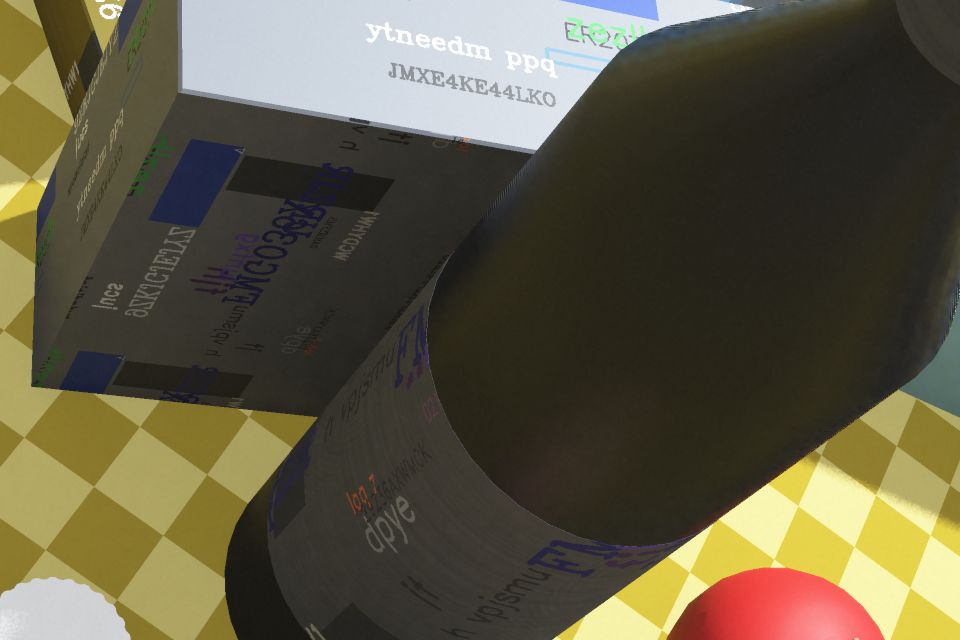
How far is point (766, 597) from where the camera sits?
54.4cm

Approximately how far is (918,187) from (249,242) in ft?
0.668

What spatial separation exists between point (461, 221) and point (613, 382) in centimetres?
12.4

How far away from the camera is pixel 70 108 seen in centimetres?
59.2

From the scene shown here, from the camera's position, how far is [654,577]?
60.3 cm

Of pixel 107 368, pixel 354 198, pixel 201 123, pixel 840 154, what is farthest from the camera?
pixel 107 368

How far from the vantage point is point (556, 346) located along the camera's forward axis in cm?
37.1

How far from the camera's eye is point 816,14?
1.101 ft

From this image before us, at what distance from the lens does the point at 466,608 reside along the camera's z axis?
452 mm

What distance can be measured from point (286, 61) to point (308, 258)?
0.071 meters

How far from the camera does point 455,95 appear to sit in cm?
45.0

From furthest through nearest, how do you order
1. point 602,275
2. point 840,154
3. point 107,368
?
point 107,368
point 602,275
point 840,154

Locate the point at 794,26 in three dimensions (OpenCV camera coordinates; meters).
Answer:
(0.057, -0.053, 0.337)

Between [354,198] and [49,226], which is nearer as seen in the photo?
[354,198]

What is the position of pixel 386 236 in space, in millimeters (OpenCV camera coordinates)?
(-24, -22, 482)

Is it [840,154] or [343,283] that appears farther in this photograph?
[343,283]

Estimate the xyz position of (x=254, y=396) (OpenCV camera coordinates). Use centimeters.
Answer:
(-6.8, 2.3, 56.1)

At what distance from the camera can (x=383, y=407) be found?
43.8 centimetres

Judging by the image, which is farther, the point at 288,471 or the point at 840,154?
the point at 288,471

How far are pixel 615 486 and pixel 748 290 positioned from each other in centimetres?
6.7

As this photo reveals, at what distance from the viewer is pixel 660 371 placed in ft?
1.164

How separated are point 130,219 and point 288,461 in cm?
8.6

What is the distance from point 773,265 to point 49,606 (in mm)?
249
